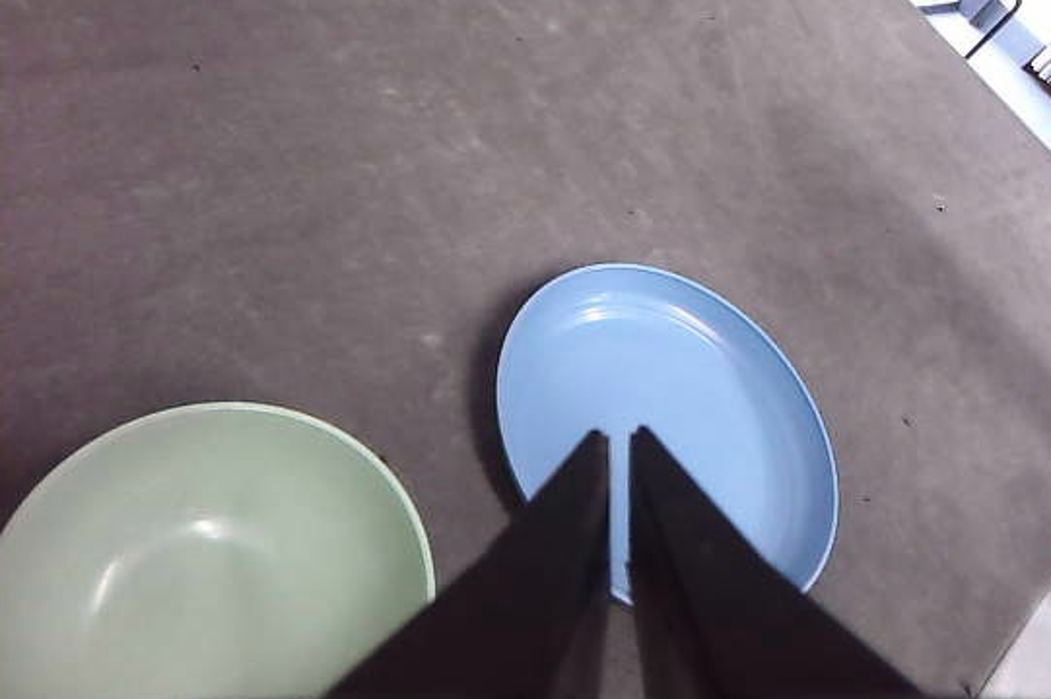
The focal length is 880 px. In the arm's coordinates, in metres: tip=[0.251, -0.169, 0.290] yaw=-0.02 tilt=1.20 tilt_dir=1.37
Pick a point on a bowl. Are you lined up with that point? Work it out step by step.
Bowl: pixel (204, 560)
Where the gripper would land if lowered vertically: below the image
Error right in the image ≈ -0.057 m
Error up in the image ≈ 0.088 m
Image right, in the arm's axes = (cos(yaw), sin(yaw)) = (cos(-0.02), sin(-0.02)) = (1.000, -0.020)
Image up, in the arm's axes = (-sin(yaw), cos(yaw)) = (0.020, 1.000)
Move = error right × image right + error up × image up = -0.057 × (1.000, -0.020) + 0.088 × (0.020, 1.000) = (-0.055, 0.089) m
Target = tip + move = (0.251, -0.169) + (-0.055, 0.089) = (0.196, -0.080) m
Length of the move = √((-0.055)² + 0.089²) = 0.105 m
Lined up (within 0.02 m)? 0.105 ≥ 0.02, so no
